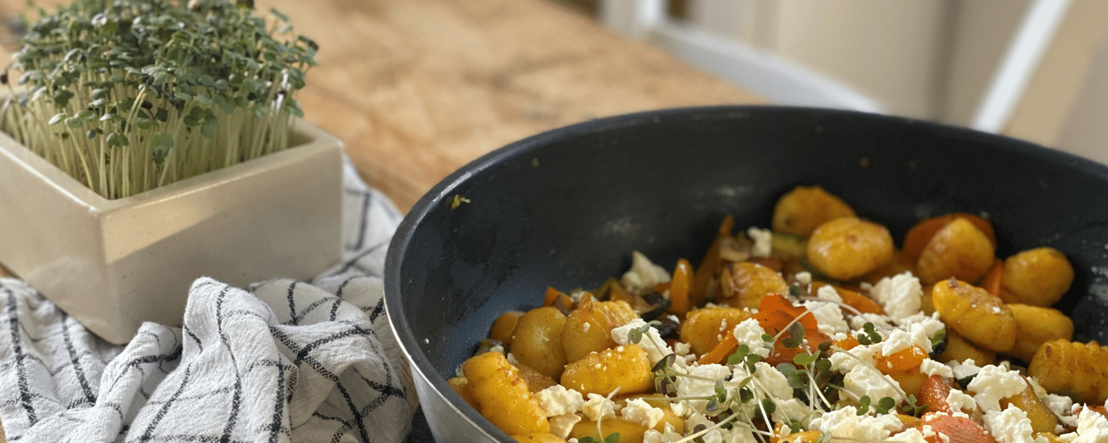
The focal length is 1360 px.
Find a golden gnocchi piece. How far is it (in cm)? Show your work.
Pixel: (849, 247)
Edges: (806, 252), (892, 243)
Size in pixels = √((892 - 806)² + (252 - 243)²) = 86 px
True size ≈ 3.0 cm
Depth = focal length × true size / size in pixels = 1360 × 3.0 / 86 = 47.4 cm
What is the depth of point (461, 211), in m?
0.44
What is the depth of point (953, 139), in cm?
49.3
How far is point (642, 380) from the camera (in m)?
0.41
